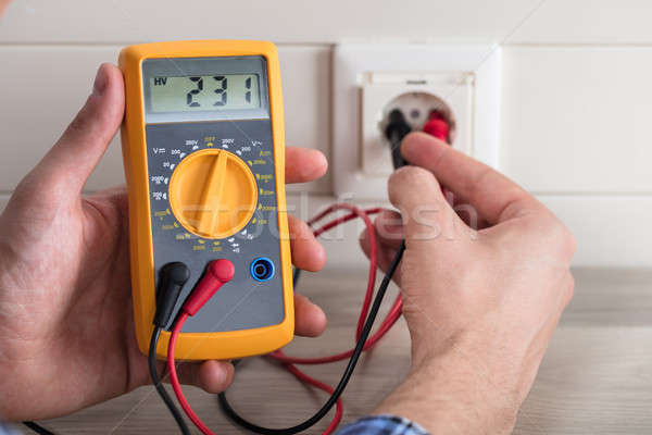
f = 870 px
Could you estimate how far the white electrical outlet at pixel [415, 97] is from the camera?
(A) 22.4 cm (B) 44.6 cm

B

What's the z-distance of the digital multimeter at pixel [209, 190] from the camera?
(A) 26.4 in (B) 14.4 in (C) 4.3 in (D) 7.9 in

B

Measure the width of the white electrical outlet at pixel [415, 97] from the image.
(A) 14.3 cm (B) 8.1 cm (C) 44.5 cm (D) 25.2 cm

B

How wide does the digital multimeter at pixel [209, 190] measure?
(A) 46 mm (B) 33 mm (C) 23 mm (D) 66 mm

D

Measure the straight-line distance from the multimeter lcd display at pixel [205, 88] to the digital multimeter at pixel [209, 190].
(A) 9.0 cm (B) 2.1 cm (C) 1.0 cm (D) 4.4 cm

D

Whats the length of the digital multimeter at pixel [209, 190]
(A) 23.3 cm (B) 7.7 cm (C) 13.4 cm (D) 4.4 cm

C

